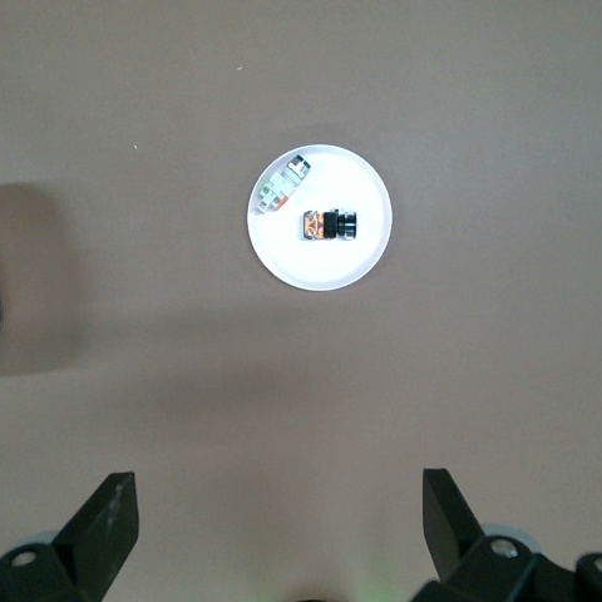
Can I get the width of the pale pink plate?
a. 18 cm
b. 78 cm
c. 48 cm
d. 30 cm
a
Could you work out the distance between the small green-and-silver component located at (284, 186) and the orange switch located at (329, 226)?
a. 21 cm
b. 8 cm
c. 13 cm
b
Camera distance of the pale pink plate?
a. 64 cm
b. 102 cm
a
